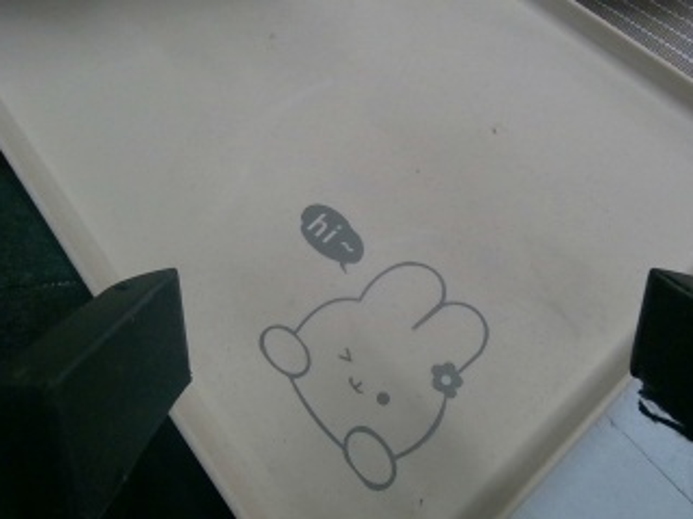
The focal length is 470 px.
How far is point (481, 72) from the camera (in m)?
0.24
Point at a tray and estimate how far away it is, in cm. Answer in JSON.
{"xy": [449, 130], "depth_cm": 21.8}
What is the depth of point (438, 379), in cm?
16.8
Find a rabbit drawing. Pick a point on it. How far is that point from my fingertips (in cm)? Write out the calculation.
Where the fingertips would meet: at (402, 286), depth: about 11.2 cm
Rabbit drawing: at (373, 366), depth: about 17.0 cm
Ahead = object depth - fingertip depth = 17.0 - 11.2 = 5.8 cm
Right of the fingertips: about -0.6 cm
Down from the fingertips: about 3.2 cm
Total distance = sqrt(ahead^2 + right^2 + down^2) = sqrt(5.8^2 + (-0.6)^2 + 3.2^2) = 6.7 cm
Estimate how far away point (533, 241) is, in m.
0.19
